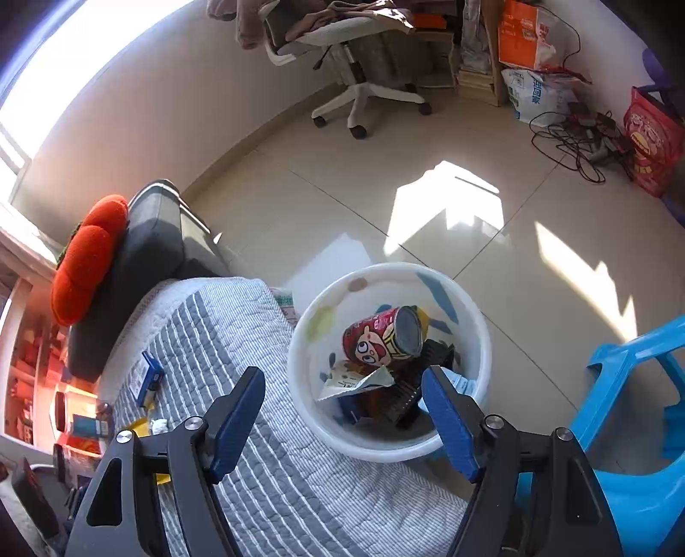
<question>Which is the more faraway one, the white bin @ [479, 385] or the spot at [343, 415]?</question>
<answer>The spot at [343, 415]</answer>
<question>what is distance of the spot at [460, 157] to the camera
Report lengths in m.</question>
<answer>Roughly 0.708m</answer>
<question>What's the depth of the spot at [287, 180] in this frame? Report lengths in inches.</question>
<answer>Roughly 38.2in</answer>
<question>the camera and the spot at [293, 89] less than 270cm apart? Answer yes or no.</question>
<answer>Yes</answer>
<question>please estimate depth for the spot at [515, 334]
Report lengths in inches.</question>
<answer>Roughly 17.9in</answer>
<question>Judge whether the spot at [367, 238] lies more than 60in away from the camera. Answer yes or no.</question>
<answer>No</answer>
